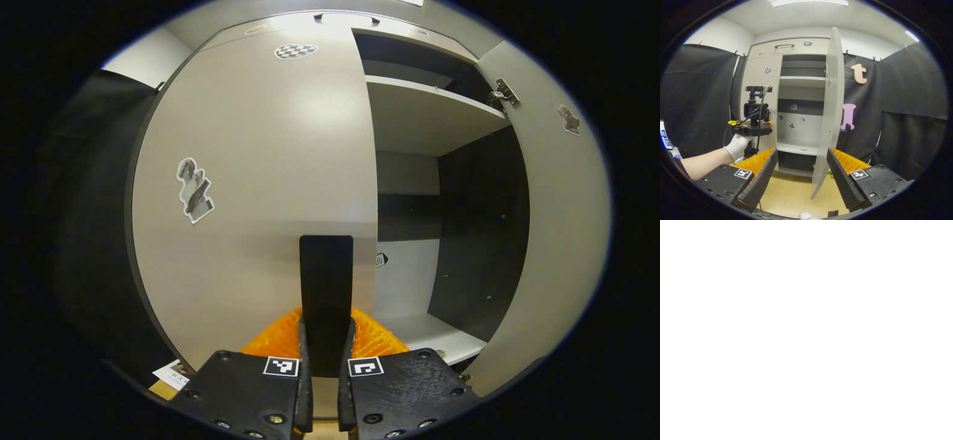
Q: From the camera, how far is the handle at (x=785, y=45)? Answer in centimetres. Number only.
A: 23.4
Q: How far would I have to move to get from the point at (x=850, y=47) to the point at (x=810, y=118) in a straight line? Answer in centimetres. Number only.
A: 62.3
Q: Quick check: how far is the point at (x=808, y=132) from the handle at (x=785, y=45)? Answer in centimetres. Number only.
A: 39.7
